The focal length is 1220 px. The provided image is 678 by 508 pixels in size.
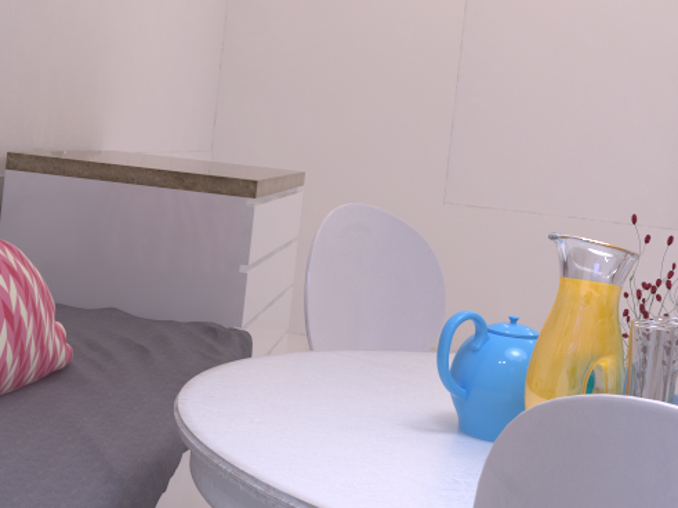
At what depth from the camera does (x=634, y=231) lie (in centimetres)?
590

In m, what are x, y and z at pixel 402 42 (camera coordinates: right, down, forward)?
(0.31, -1.02, 5.92)

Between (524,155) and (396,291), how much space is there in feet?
12.0

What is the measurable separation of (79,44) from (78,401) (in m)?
1.88

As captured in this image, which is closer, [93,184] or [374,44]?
[93,184]

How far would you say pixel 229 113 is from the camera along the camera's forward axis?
6018 mm

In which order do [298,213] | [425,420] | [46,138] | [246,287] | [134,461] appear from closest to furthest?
[425,420], [134,461], [246,287], [46,138], [298,213]

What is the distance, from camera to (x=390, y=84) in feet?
19.5

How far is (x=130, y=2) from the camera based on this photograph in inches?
165

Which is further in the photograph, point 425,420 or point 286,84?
point 286,84

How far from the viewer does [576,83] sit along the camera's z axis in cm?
600

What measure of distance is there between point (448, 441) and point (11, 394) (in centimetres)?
88

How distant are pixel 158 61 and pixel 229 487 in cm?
358

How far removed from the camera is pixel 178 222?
119 inches

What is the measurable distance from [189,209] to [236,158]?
3029 millimetres

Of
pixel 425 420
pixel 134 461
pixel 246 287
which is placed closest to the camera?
pixel 425 420

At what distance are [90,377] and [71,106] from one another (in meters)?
1.66

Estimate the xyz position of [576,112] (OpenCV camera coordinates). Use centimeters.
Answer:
(114, -69, 601)

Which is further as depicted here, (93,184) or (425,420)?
(93,184)

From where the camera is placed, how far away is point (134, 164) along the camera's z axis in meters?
3.12

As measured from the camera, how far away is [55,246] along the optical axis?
10.1ft

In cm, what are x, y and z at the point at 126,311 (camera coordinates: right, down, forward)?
(-53, 15, 307)

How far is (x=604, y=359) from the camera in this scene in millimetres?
1348
